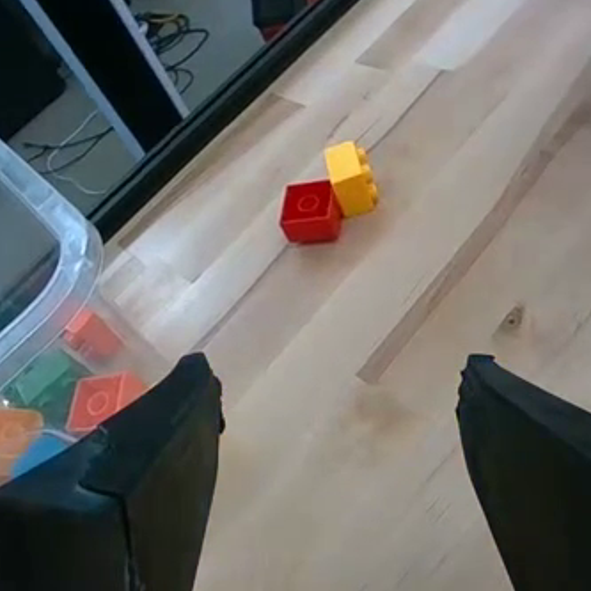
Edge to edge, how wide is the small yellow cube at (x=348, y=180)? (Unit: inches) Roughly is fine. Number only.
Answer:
1
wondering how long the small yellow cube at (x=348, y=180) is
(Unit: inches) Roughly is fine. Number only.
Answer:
2
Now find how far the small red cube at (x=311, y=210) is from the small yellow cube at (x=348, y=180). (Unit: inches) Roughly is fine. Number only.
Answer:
1
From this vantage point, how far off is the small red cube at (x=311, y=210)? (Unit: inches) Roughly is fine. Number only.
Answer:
14
